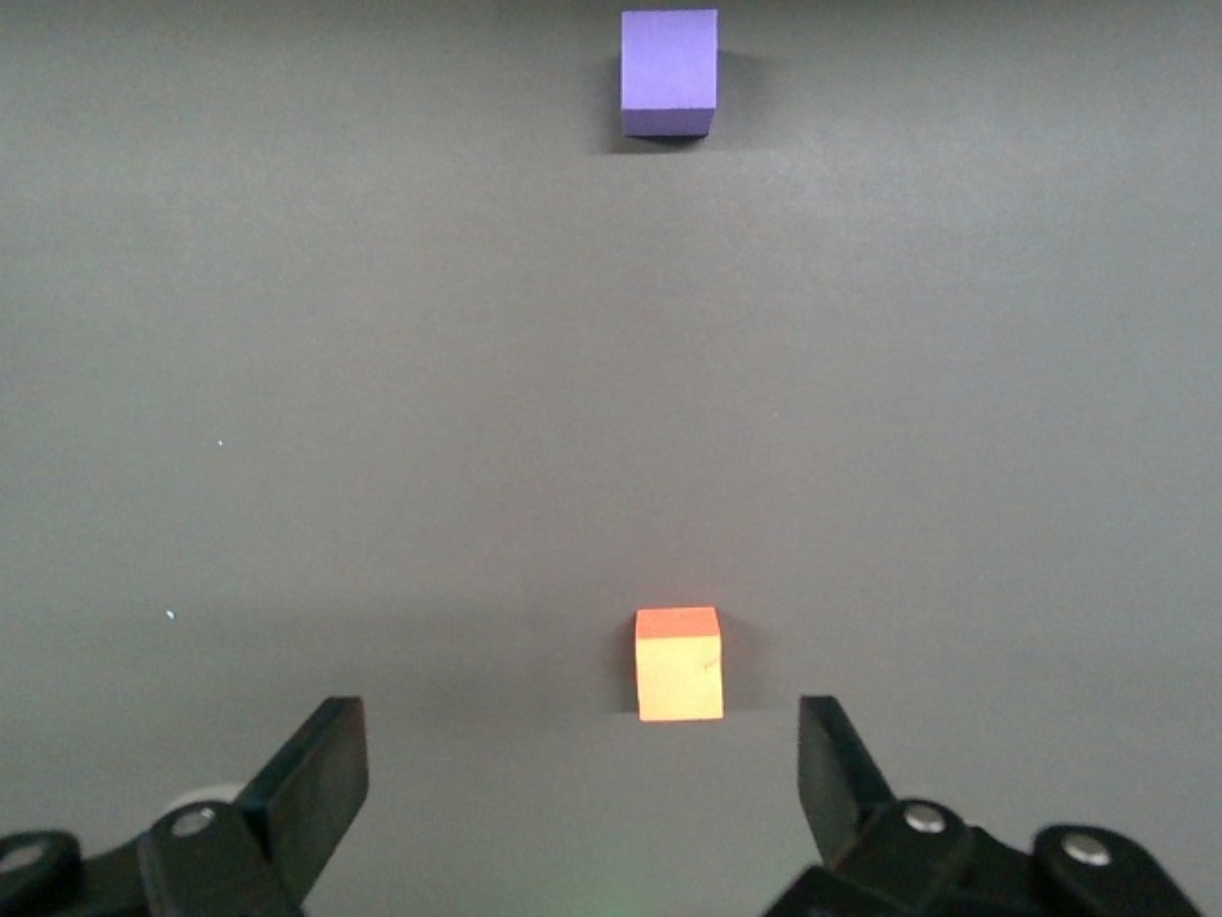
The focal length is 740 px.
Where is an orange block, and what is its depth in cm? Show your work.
Position in the image: (676, 665)
Endpoints: (677, 608), (680, 721)
Size in pixels = sqrt((680 - 677)^2 + (721 - 608)^2) = 113 px
True size: about 8.3 cm
Distance = focal length * true size / size in pixels = 740 * 8.3 / 113 = 54.4 cm
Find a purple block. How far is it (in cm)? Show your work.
Position in the image: (669, 73)
Endpoints: (619, 74), (716, 74)
Size in pixels = 716 - 619 = 97 px
True size: about 6.3 cm
Distance = focal length * true size / size in pixels = 740 * 6.3 / 97 = 48.1 cm
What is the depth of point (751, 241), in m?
0.542
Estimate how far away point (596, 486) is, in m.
0.574
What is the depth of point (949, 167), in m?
0.527
